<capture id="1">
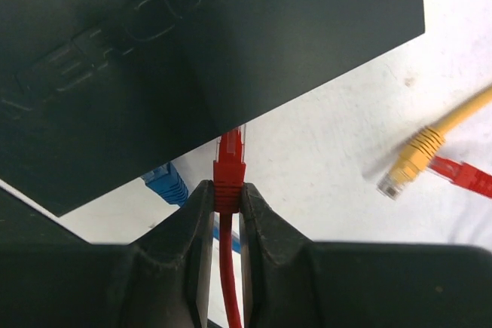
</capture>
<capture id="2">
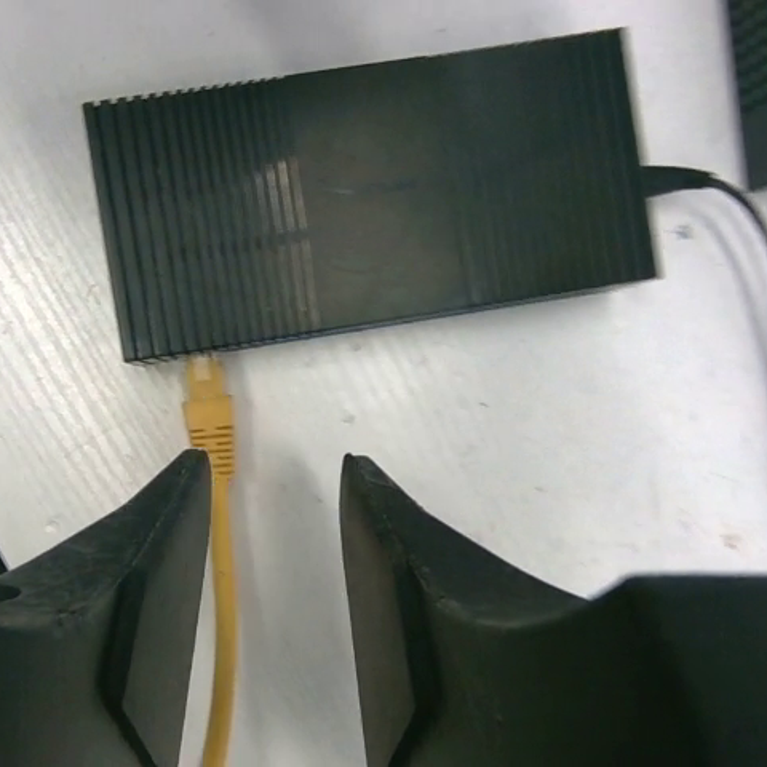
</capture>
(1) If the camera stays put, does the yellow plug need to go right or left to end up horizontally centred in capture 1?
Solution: left
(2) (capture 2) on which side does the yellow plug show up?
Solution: left
